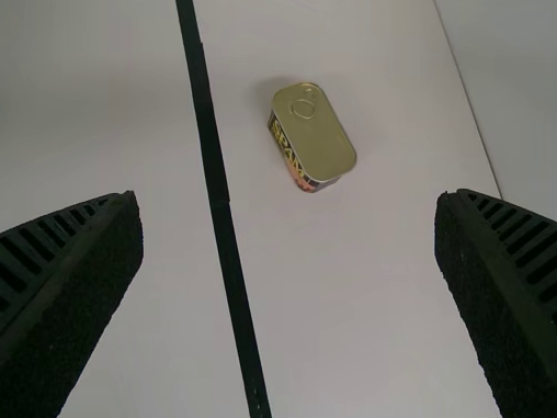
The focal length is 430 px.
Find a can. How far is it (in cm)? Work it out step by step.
Location: (317, 150)
Edges: (285, 87), (333, 182)
Size in the image = sqrt((333 - 285)^2 + (182 - 87)^2) = 106 px
Real size: about 10.4 cm
Distance from the camera = focal length * real size / size in the image = 430 * 10.4 / 106 = 42.2 cm
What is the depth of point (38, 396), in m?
0.069
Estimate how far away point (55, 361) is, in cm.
7.4
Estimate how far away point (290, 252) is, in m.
0.415
